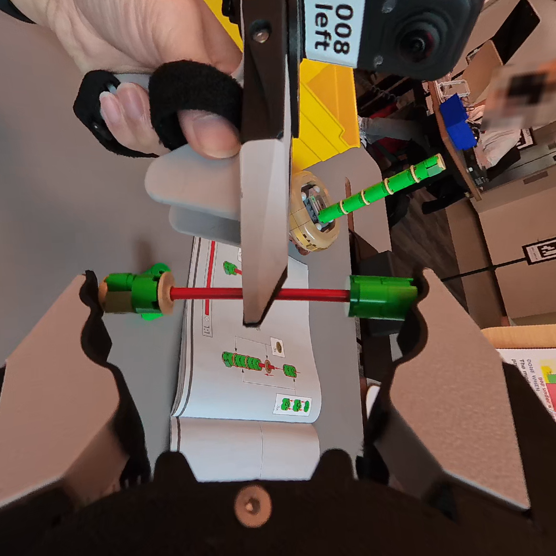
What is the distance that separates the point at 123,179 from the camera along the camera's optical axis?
0.260m

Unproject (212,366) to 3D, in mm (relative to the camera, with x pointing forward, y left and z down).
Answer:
(262, 57, 75)

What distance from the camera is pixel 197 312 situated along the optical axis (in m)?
0.276

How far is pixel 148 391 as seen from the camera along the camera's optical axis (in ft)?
0.742

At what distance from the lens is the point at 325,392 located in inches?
15.22

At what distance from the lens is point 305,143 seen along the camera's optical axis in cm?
41.7

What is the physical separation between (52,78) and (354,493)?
32.4cm

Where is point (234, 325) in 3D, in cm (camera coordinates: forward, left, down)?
(30.3, 4.4, 4.6)

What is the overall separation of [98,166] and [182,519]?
0.881 feet

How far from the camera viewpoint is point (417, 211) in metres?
3.843

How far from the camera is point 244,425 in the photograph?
0.280 m

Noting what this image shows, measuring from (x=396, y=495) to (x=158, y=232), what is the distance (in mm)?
264

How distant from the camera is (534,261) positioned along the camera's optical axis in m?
2.696

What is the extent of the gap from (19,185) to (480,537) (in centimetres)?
27.1

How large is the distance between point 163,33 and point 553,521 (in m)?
0.181

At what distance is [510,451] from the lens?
64 mm

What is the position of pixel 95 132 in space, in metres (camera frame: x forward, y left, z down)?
(0.163, 0.096, -0.076)
